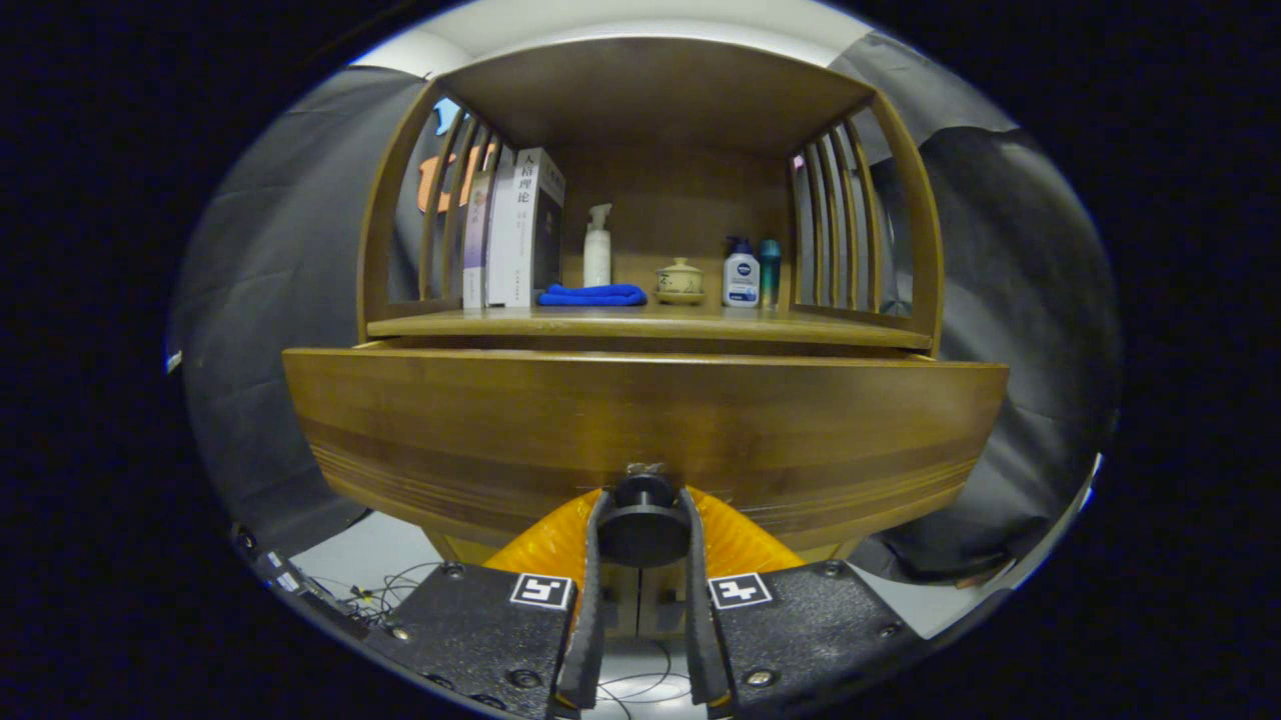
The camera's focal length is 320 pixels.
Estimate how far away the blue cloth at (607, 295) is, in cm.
42.3
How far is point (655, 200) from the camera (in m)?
0.50
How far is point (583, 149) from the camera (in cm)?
46.4
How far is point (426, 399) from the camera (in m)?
0.13
